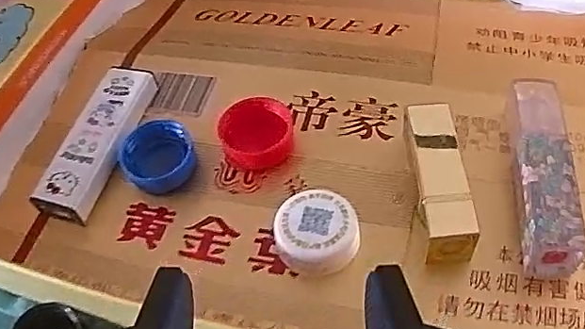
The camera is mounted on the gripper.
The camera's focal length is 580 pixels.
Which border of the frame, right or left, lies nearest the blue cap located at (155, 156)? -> left
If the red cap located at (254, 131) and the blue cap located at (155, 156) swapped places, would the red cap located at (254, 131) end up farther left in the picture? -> yes
